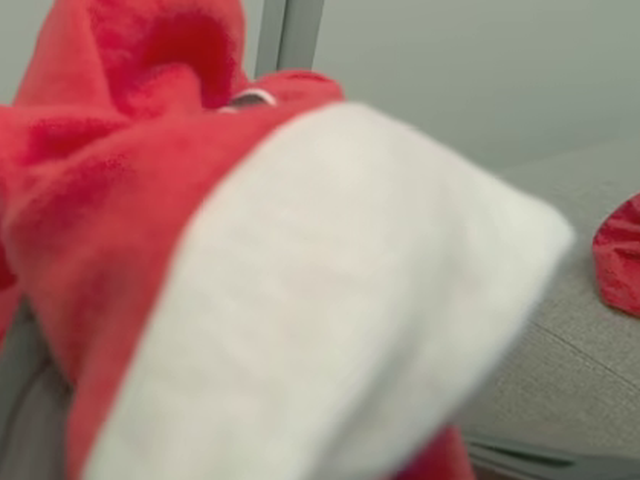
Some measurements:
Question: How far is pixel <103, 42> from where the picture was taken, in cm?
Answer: approx. 9.6 cm

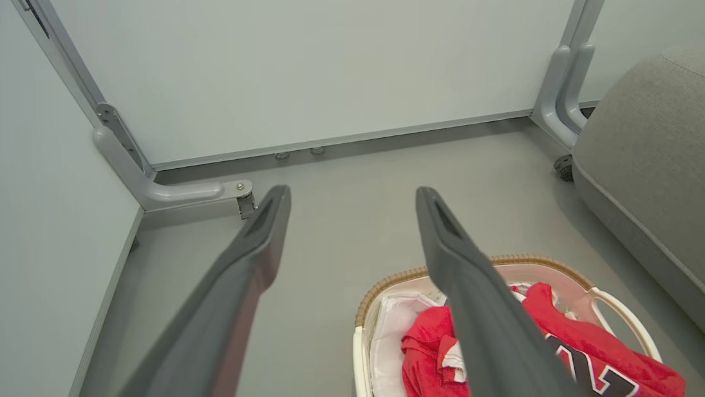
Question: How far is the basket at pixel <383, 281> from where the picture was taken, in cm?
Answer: approx. 39.1 cm

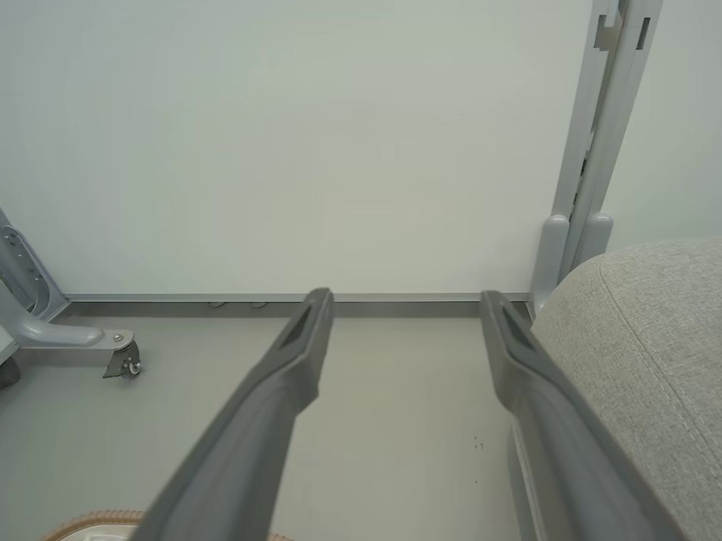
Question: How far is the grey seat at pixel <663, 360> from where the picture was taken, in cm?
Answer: approx. 21.1 cm

